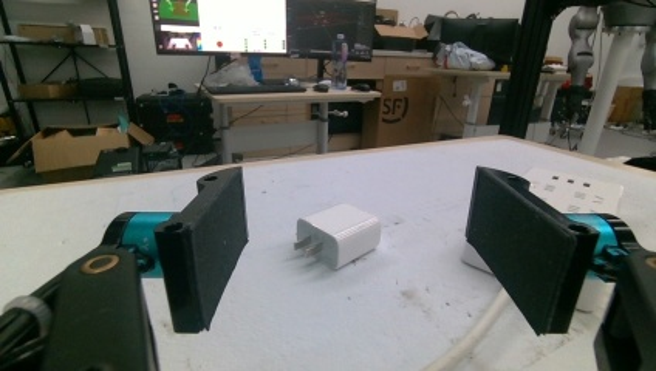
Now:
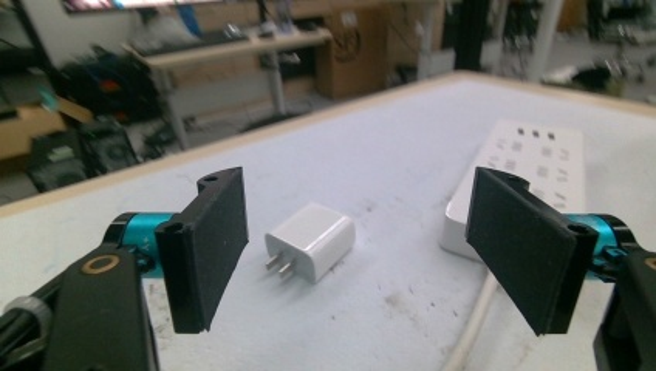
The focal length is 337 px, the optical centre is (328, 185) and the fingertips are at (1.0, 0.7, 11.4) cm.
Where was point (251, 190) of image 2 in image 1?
[289, 195]
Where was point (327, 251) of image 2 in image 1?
[353, 240]
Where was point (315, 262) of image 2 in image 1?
[340, 247]
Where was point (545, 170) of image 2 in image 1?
[576, 208]
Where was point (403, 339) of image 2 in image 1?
[413, 325]
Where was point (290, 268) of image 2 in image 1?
[315, 250]
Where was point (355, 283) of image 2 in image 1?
[374, 276]
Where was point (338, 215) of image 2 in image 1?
[368, 216]
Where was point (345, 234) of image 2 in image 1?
[373, 230]
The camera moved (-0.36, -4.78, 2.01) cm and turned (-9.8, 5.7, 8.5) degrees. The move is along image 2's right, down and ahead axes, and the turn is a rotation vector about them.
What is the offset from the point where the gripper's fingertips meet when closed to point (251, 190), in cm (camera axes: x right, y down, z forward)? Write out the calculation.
In image 1: (289, 195)
Lens distortion: small
With the camera's turn undone = (289, 195) rotated by (9.8, -5.7, -8.5) degrees = (252, 145)
Disparity in y = 145 - 190 = -45 px
Pixels from centre = 145 - 185 = -40 px
Depth = (focal length * move down - pixels from centre * move ahead) / disparity = (337 * (-4.78) - (-40) * 2.01) / (-45) = (-1610.86 - (-80.4)) / (-45) = -1530.46 / (-45) = 34.0 cm
Right of the camera = (x - centre x) * depth / focal length = (251 - 328) * 34.0 / 337 = -7.8 cm
Down from the camera = (y - centre y) * depth / focal length = (190 - 185) * 34.0 / 337 = 0.5 cm
From the fingertips = (right, down, depth) - fingertips = (-7.8, 0.5, 34.0) - (1.0, 0.7, 11.4) = (-8.8, -0.2, 22.6) cm
Would the fingertips close on that exact spot? no
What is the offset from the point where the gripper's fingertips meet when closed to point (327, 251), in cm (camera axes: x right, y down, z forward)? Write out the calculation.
In image 1: (353, 240)
Lens distortion: small
With the camera's turn undone = (353, 240) rotated by (9.8, -5.7, -8.5) degrees = (323, 180)
Disparity in y = 180 - 251 = -71 px
Pixels from centre = 180 - 185 = -5 px
Depth = (focal length * move down - pixels from centre * move ahead) / disparity = (337 * (-4.78) - (-5) * 2.01) / (-71) = (-1610.86 - (-10.05)) / (-71) = -1600.81 / (-71) = 22.5 cm
Right of the camera = (x - centre x) * depth / focal length = (327 - 328) * 22.5 / 337 = -0.1 cm
Down from the camera = (y - centre y) * depth / focal length = (251 - 185) * 22.5 / 337 = 4.4 cm
From the fingertips = (right, down, depth) - fingertips = (-0.1, 4.4, 22.5) - (1.0, 0.7, 11.4) = (-1.1, 3.7, 11.1) cm
Would the fingertips close on that exact spot? no
